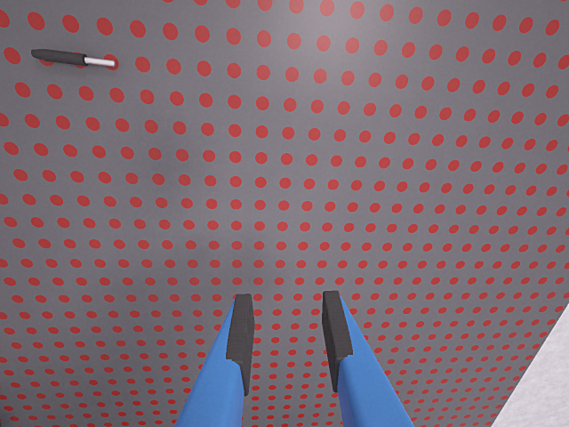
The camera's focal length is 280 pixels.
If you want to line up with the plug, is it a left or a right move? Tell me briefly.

Left.

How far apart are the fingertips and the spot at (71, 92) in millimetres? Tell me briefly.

205 millimetres in a straight line.

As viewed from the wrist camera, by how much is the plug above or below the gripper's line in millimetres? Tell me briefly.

Nudge it 89 millimetres up.

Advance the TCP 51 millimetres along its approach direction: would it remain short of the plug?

yes

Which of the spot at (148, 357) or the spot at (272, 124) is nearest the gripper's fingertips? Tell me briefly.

My pick is the spot at (272, 124).

